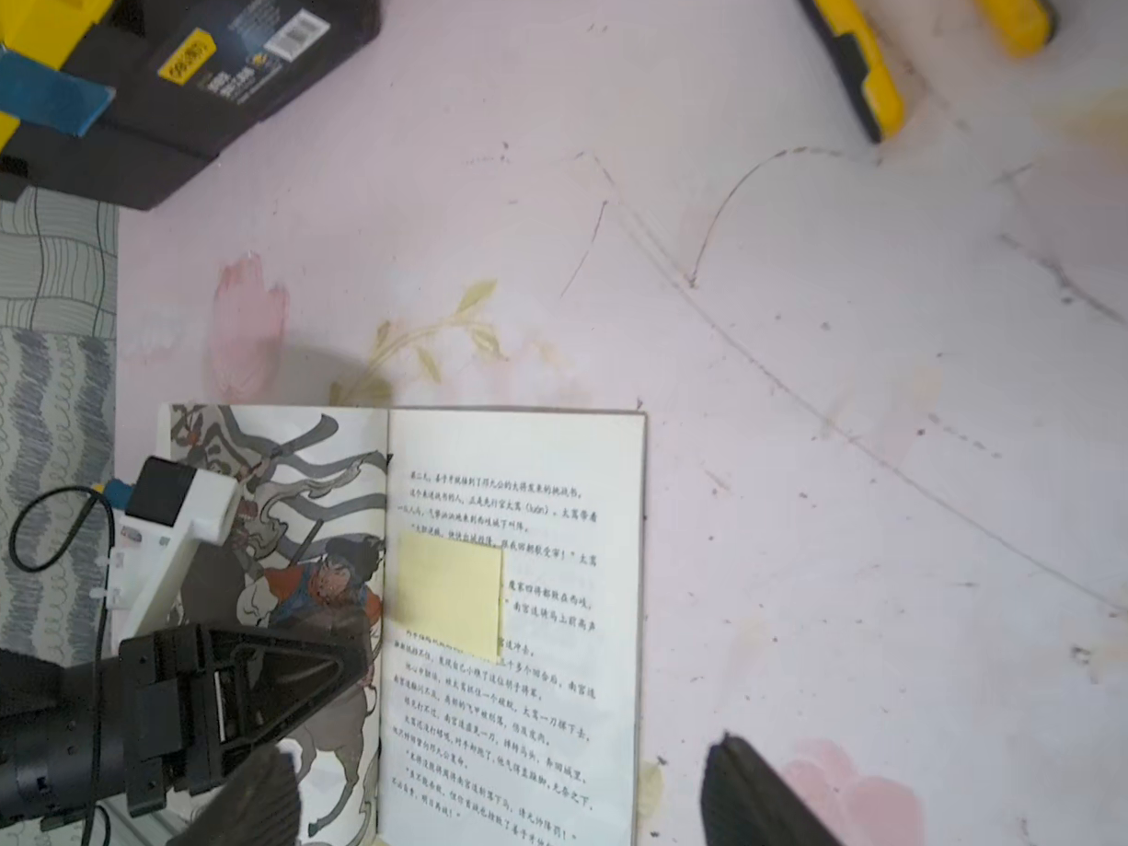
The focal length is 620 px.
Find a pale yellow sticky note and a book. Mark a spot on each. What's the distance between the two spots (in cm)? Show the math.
Pale yellow sticky note: pixel (449, 573), depth ≈ 32.8 cm
Book: pixel (474, 761), depth ≈ 31.4 cm
Difference in the image plane ≈ 8.7 cm
Depth difference = 32.8 - 31.4 = 1.4 cm
Straight-line distance = √(difference in the image plane² + depth difference²) = √(8.7² + 1.4²) = 8.8 cm
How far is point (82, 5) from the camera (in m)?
0.30
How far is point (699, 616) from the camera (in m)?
0.24
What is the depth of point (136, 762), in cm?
25.2
